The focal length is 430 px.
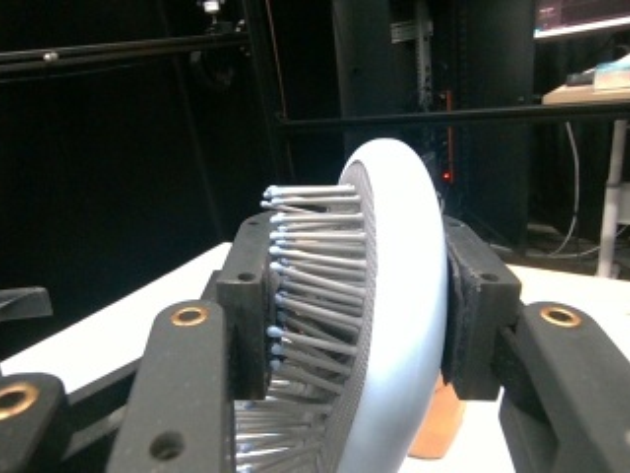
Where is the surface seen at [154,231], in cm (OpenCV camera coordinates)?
(-51.5, -1.6, 137.4)

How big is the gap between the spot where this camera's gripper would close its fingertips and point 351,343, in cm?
2.8

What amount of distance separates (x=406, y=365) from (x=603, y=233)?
5.481ft

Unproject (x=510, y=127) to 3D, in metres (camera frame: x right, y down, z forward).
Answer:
(0.722, -0.403, 1.569)

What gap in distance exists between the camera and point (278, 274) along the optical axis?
9.5 centimetres

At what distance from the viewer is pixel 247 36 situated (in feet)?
4.707

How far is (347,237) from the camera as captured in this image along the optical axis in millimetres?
97

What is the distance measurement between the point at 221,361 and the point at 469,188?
6.553 feet

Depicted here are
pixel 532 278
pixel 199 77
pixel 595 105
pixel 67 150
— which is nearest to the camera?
pixel 532 278

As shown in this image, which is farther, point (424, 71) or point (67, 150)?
point (424, 71)

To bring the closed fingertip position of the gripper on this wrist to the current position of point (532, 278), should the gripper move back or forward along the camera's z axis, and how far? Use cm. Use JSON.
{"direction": "forward", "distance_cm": 35.3}

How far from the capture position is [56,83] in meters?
1.098

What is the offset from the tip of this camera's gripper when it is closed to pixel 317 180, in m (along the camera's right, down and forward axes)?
(0.002, -0.214, 1.477)

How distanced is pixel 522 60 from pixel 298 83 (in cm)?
74.6

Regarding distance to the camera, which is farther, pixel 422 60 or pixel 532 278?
pixel 422 60

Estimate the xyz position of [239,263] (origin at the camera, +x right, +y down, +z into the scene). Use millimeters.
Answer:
(-15, 5, 86)

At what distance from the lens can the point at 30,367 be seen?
1.484ft

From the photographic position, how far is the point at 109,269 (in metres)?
1.273

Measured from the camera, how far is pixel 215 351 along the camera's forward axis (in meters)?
0.064

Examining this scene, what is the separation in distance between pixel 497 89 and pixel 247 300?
66.68 inches

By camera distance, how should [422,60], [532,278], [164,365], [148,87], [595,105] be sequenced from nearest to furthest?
[164,365], [532,278], [595,105], [148,87], [422,60]

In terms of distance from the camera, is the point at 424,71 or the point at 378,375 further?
the point at 424,71

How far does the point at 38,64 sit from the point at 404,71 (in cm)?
146.3

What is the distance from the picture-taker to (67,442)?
0.060m

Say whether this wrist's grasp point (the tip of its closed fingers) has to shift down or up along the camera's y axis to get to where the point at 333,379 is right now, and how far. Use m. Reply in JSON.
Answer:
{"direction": "down", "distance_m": 0.024}

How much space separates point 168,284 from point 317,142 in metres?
1.042

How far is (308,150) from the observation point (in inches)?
61.60
